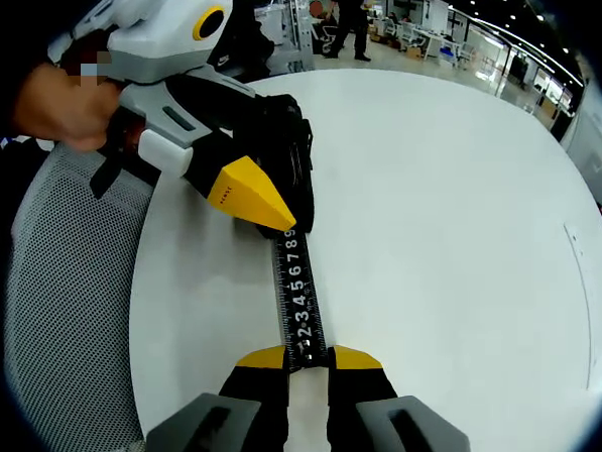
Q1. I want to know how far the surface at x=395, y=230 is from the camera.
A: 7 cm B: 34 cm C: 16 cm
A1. C: 16 cm

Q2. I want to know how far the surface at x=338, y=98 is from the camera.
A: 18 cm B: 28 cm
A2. B: 28 cm

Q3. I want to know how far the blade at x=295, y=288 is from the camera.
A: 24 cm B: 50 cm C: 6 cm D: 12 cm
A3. D: 12 cm

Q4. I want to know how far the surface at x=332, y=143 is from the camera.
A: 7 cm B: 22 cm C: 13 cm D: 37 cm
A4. B: 22 cm

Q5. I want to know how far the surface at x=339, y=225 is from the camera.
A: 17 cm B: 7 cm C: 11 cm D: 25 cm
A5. A: 17 cm

